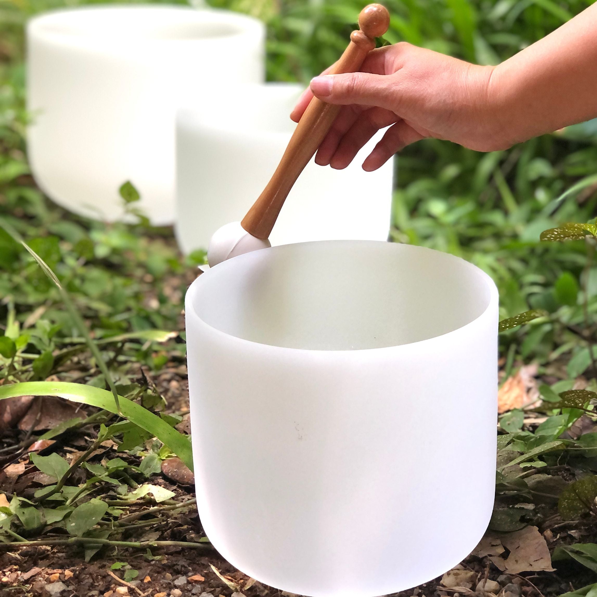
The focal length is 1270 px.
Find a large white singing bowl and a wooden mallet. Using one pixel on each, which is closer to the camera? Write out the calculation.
Large white singing bowl: at (125, 96), depth: about 142.9 cm
Wooden mallet: at (296, 149), depth: about 89.6 cm
Comparison: 89.6 < 142.9
Answer: wooden mallet
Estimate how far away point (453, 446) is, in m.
0.791
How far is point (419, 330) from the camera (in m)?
0.924
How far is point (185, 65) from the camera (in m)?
1.433
